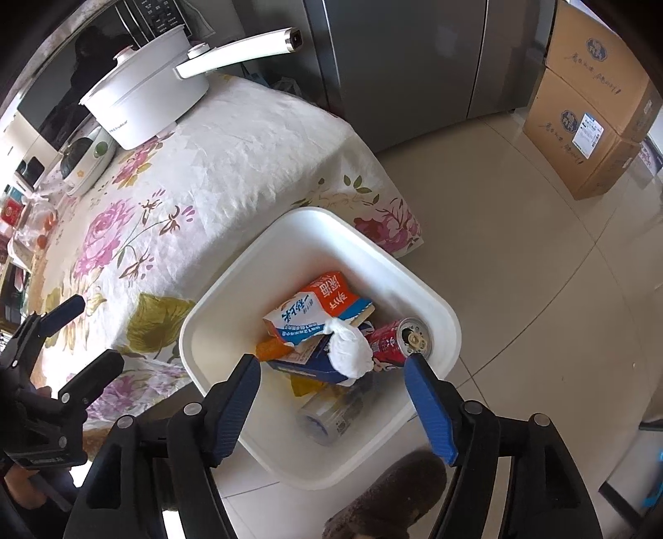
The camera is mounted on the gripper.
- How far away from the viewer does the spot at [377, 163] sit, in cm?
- around 25.5cm
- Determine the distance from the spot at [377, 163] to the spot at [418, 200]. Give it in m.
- around 0.307m
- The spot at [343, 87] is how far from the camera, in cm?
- around 34.0cm
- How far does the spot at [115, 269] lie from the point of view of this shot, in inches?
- around 8.7in
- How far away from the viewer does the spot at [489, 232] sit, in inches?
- around 18.9in
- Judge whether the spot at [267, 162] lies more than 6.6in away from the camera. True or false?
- true
